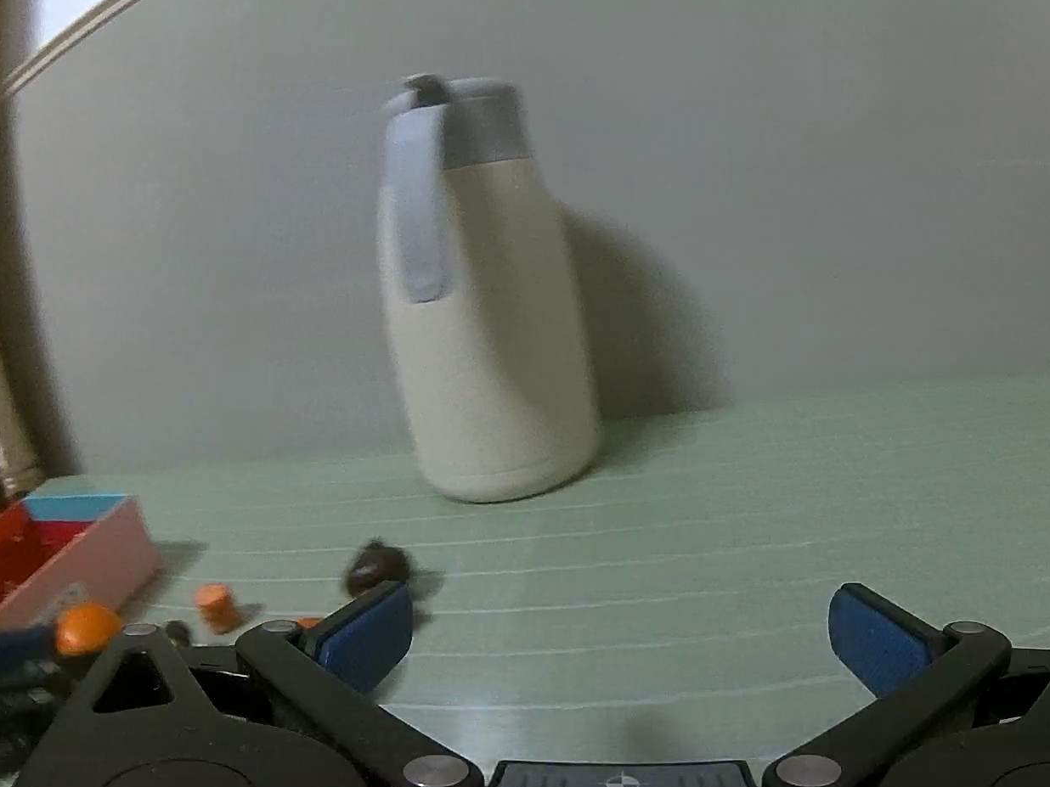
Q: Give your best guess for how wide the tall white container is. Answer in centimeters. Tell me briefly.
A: The physical width of the tall white container comes out to 11.8 cm.
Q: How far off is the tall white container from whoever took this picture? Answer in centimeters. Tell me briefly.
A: The camera sees the tall white container at a depth of 34.7 cm.
